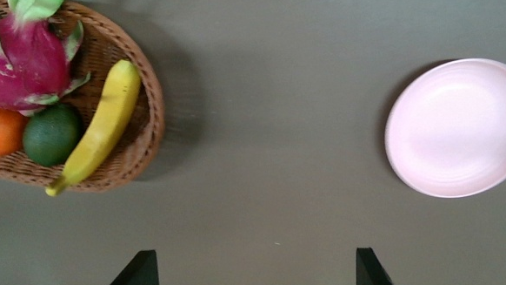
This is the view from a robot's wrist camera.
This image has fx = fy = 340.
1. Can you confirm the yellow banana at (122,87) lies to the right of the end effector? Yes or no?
no
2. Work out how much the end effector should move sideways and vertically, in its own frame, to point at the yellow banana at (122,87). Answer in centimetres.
left by 17.6 cm; up by 8.5 cm
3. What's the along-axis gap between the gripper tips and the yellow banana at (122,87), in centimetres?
25.1 cm
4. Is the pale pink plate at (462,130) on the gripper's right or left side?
right
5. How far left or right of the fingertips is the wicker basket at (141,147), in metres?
left by 0.168 m
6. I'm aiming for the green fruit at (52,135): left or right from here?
left
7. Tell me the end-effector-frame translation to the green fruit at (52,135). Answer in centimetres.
left by 27.5 cm; up by 2.5 cm; forward by 26.7 cm
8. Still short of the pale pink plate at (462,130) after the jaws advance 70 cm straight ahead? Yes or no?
no
